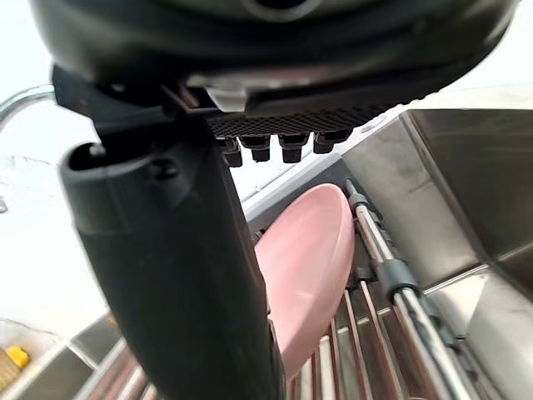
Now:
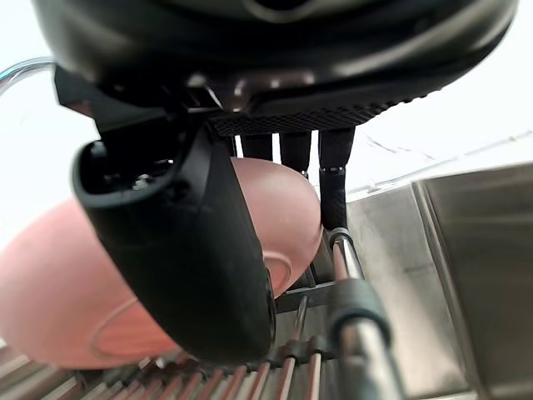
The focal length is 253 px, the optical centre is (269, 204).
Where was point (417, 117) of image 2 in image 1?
hidden
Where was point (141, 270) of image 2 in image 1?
on the gripper
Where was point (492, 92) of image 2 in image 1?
out of view
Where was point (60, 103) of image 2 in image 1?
on the gripper
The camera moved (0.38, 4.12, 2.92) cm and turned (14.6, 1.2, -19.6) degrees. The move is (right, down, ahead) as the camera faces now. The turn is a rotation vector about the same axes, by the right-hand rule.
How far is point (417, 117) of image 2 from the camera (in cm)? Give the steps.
Match in image 1: hidden, so can't triangulate
Depth ≈ 36.8 cm
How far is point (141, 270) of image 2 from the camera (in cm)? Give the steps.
Match in image 1: it moves with the camera, so can't triangulate
Depth ≈ 5.0 cm
